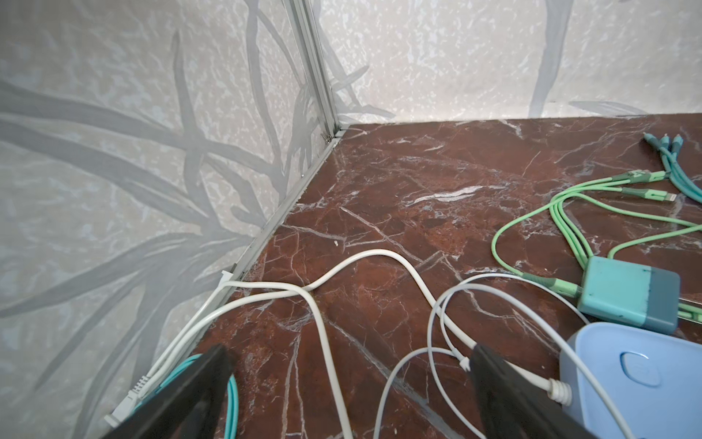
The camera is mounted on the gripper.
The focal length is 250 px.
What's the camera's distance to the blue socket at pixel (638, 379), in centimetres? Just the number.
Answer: 14
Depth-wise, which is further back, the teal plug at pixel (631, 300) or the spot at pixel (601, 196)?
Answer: spot at pixel (601, 196)
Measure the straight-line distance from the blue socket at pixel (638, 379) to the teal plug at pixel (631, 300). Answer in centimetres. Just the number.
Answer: 6
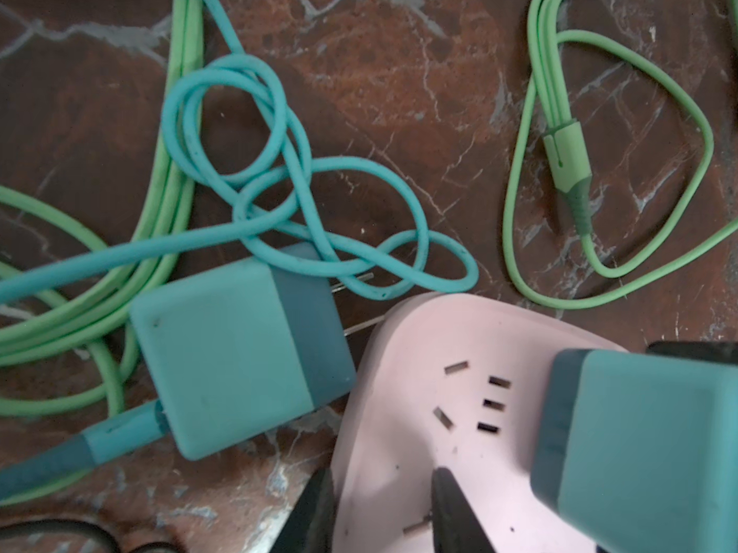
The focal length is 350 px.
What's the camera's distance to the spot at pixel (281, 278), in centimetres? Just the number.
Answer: 9
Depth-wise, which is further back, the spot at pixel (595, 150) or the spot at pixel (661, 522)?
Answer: spot at pixel (595, 150)
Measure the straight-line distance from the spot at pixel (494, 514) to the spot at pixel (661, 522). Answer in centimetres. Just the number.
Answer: 5
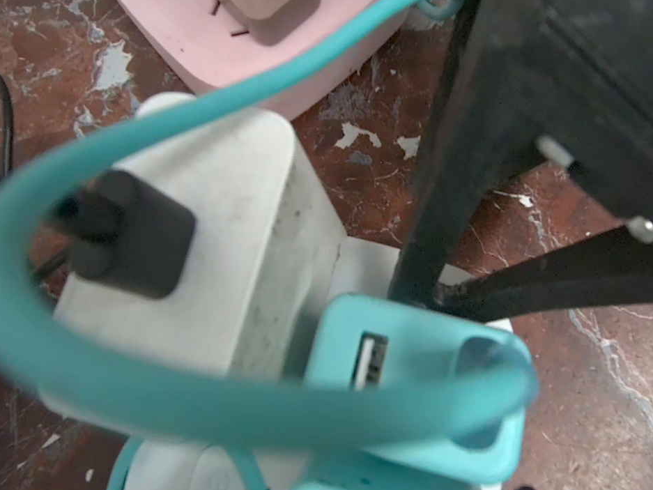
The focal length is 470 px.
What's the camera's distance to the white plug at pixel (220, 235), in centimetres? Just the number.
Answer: 8
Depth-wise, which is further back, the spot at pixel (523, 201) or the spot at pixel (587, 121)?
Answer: spot at pixel (523, 201)
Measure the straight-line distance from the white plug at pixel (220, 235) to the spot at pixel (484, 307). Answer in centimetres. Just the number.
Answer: 6
